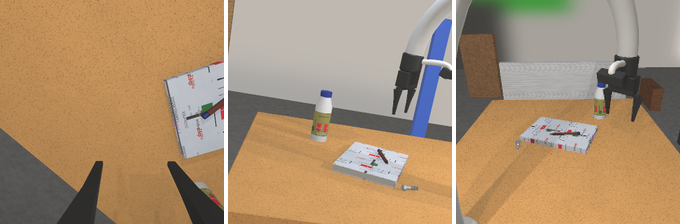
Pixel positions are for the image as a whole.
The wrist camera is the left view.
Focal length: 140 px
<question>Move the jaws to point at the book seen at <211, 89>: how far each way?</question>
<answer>12.0 centimetres to the right, 6.1 centimetres up</answer>
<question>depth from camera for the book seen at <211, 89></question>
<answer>20.8 centimetres</answer>
